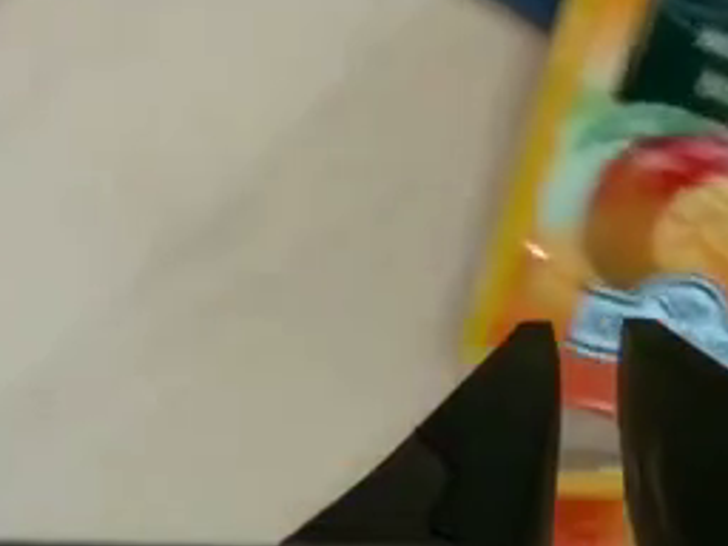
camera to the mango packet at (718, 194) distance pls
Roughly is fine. 151 mm
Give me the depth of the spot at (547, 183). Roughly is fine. 152 mm
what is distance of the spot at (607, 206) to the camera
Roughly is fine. 153 mm
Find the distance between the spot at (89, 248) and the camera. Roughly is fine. 159 mm
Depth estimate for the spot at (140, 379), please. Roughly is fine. 164 mm
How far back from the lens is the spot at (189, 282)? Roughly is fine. 160 mm
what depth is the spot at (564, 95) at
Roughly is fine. 149 mm
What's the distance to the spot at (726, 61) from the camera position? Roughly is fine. 146 mm
